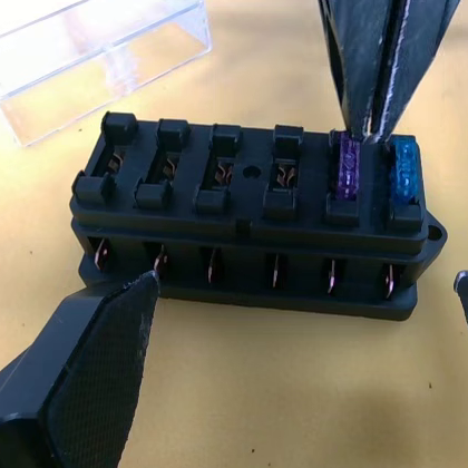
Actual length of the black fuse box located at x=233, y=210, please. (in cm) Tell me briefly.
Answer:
Estimated 11 cm.
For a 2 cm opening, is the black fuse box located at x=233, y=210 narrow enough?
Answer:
no
